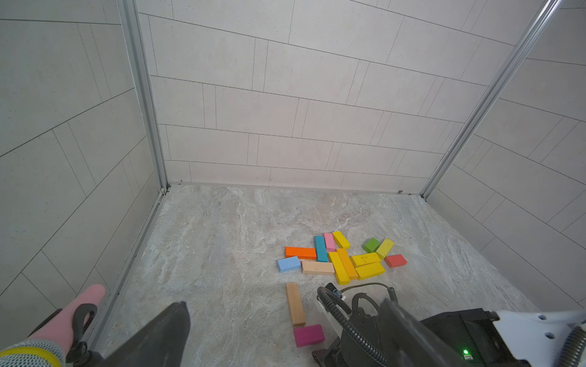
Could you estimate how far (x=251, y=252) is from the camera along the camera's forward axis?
0.55m

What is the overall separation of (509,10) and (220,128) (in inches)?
37.74

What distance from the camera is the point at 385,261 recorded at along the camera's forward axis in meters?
0.61

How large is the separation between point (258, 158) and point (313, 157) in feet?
0.70

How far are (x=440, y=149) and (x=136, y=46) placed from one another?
1.12 m

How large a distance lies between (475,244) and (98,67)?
49.70 inches

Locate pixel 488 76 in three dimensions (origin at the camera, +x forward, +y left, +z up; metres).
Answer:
(0.740, -0.738, 0.392)

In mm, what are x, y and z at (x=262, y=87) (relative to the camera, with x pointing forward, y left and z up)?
(625, 67, 301)

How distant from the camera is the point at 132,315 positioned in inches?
15.45

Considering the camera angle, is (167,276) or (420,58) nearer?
(167,276)

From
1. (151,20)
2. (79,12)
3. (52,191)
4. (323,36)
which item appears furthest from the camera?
(323,36)

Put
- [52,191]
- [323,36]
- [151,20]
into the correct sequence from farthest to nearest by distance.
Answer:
[323,36], [151,20], [52,191]

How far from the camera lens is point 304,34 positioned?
22.44 inches

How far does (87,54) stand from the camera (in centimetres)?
38.2

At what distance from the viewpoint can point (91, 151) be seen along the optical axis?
0.40 metres

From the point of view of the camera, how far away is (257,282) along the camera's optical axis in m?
0.48

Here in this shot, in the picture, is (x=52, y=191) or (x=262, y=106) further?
(x=262, y=106)

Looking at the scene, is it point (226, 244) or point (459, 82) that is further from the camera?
point (459, 82)

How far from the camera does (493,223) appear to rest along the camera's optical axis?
75.3cm

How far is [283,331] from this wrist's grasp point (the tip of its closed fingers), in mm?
384

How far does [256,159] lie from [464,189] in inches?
33.92

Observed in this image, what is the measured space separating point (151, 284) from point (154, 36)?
0.56 metres

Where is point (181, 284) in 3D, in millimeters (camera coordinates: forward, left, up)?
(454, 228, -189)

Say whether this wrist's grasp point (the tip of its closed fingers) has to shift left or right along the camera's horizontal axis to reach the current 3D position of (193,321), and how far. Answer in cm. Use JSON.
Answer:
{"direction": "left", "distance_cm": 17.9}

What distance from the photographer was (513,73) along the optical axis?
71.3cm

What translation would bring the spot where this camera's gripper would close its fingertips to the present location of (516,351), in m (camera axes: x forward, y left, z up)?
(0.103, -0.226, -0.093)

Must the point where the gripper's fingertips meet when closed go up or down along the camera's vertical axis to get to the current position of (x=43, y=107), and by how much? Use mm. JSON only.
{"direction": "up", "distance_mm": 169}
